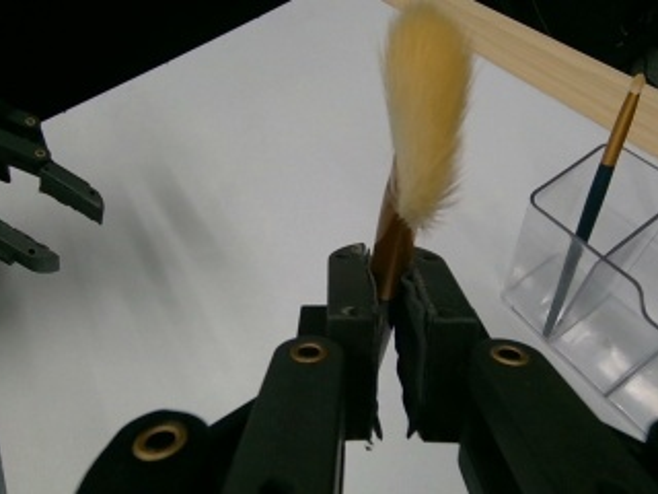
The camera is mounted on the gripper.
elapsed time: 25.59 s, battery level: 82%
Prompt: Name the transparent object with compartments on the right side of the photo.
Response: It is a clear plastic divided organizer.

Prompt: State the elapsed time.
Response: 25.59 s

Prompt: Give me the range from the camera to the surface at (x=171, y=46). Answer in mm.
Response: It's roughly 635 mm from the lens.

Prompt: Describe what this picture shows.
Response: A dark robot gripper holds a brush with fluffy pale-yellow bristles above a white surface, with a clear divided container holding another brush to the right and part of a second gripper on the left.

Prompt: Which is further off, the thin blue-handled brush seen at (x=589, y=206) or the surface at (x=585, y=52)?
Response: The more distant is the surface at (x=585, y=52).

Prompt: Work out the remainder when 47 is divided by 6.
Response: The remainder is 5.

